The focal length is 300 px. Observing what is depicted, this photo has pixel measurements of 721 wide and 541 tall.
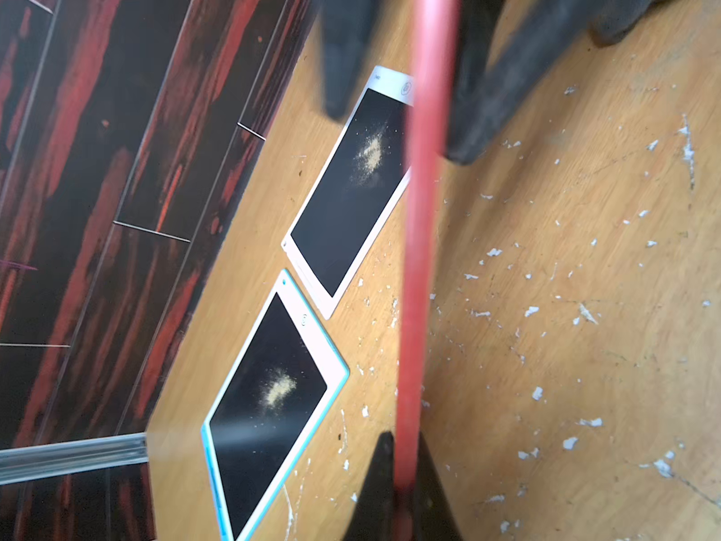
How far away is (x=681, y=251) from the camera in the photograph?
0.459 ft

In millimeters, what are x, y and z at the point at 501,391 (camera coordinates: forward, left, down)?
(190, -94, 75)

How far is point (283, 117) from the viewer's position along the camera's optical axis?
495 mm

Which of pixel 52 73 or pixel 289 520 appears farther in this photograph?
pixel 52 73

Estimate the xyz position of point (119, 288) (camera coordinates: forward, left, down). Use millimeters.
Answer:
(572, 409, 30)

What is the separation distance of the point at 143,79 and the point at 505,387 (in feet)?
1.96

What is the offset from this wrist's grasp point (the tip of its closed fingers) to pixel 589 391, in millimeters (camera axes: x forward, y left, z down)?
(63, -118, 13)

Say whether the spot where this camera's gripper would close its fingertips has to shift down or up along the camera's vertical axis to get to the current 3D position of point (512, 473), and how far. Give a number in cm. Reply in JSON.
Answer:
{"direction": "down", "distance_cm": 6.6}

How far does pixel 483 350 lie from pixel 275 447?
0.855 ft

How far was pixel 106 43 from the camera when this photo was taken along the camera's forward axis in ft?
1.47

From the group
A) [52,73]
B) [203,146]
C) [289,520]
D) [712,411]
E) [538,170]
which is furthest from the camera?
[203,146]

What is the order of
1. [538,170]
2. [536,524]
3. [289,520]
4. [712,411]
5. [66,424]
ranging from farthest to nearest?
[66,424]
[289,520]
[538,170]
[536,524]
[712,411]

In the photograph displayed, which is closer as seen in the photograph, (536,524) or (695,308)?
(695,308)

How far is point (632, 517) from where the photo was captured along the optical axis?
0.14 metres

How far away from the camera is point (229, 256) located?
1.742ft

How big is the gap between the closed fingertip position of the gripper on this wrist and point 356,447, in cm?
19.7

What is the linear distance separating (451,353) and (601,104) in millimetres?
185

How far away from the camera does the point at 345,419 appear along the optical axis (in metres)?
0.28

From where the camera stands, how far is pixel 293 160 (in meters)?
0.44

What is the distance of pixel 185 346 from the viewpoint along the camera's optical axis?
0.59 m

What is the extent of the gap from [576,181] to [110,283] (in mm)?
677

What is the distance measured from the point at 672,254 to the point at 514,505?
0.529 ft

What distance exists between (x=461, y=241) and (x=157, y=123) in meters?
0.51

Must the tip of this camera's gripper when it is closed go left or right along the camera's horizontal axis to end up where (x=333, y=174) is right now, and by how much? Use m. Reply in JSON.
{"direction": "left", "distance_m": 0.041}

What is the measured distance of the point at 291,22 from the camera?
54.2cm

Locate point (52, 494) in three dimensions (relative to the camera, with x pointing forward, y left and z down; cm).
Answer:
(60.3, 54.3, 37.4)

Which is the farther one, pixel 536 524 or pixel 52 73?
pixel 52 73
